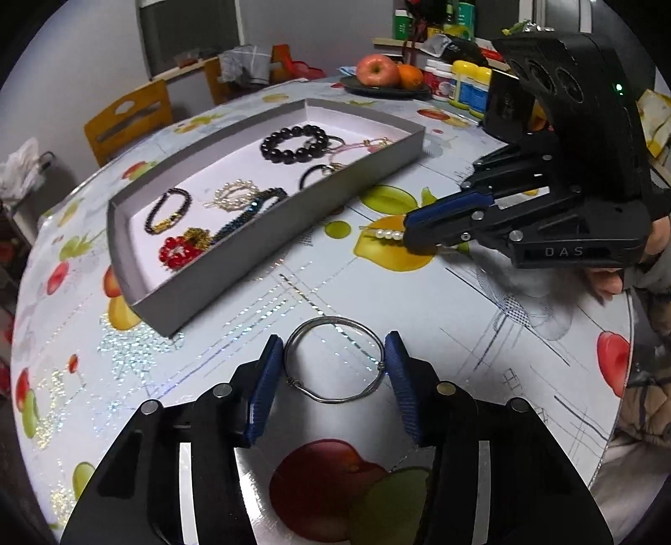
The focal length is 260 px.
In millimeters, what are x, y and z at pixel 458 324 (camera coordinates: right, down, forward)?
(70, 27, 133)

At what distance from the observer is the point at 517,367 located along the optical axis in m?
0.113

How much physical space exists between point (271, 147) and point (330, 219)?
14.8cm

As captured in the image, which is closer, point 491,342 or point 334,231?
point 491,342

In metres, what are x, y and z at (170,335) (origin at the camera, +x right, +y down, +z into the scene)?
(-0.103, 0.037, 0.135)

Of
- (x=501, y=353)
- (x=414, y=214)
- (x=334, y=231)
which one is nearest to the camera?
(x=501, y=353)

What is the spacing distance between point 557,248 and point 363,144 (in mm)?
233

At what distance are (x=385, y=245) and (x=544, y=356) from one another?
13.1 cm

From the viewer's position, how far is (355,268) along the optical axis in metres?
0.161

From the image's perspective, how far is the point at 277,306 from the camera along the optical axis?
0.481 feet

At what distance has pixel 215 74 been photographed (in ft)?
2.587

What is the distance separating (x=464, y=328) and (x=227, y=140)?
312 millimetres

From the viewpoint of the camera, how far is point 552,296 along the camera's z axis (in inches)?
5.43

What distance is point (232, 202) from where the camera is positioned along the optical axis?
0.208 meters

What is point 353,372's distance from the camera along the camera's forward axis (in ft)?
0.399

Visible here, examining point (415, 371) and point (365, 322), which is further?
point (365, 322)

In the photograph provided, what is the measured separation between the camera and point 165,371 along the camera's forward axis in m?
0.121
